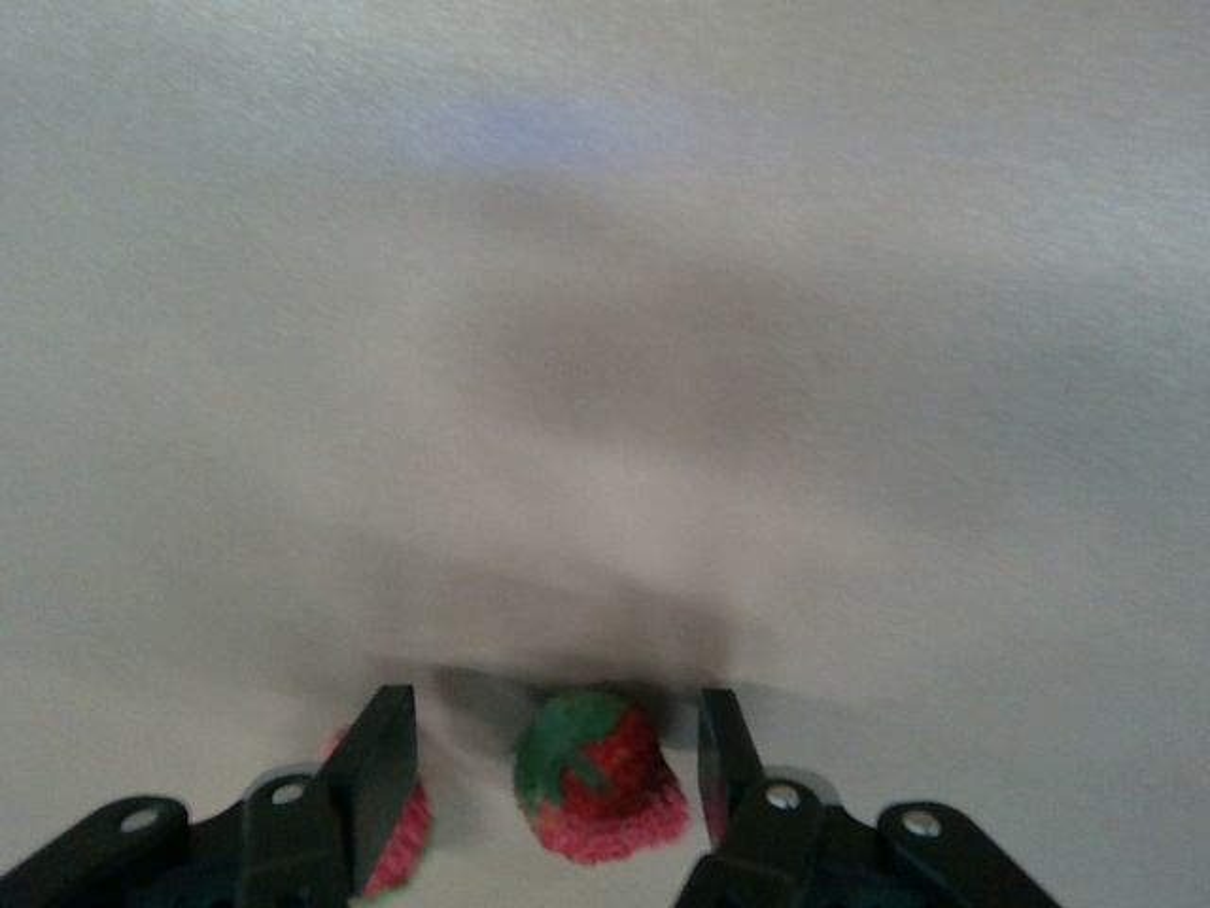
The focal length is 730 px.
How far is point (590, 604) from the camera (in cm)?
15.0
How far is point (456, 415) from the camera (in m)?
0.139
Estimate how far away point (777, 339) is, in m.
0.128
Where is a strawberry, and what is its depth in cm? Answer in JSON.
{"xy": [594, 784], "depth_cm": 13.9}
